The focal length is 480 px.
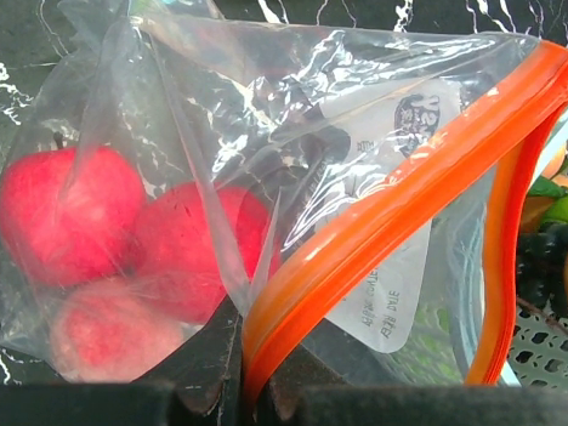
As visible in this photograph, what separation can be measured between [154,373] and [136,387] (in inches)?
2.05

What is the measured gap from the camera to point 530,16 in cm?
49.4

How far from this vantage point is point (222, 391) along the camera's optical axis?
2.77 inches

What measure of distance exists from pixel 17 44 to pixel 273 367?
28.4cm

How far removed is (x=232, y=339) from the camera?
0.330ft

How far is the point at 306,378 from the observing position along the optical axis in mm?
81

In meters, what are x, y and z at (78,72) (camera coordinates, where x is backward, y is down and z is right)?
(-0.289, -0.087, -0.127)

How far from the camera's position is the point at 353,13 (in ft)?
1.293

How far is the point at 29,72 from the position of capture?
28.4 cm

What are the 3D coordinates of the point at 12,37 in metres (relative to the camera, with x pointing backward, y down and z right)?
(-0.280, -0.106, -0.163)

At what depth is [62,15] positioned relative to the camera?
29.3cm

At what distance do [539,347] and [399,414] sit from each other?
356 millimetres

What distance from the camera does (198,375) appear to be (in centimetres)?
8.1

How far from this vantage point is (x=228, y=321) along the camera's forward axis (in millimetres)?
114

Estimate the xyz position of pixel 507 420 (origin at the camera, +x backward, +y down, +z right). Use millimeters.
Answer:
(-32, 14, 15)
